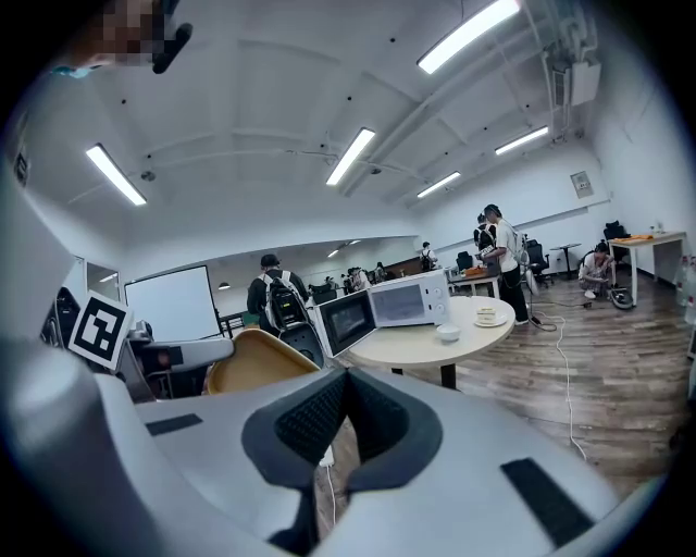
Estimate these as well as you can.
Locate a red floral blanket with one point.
not in view
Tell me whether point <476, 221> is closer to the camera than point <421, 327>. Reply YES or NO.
NO
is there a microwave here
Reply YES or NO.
YES
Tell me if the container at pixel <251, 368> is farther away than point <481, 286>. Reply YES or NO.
NO
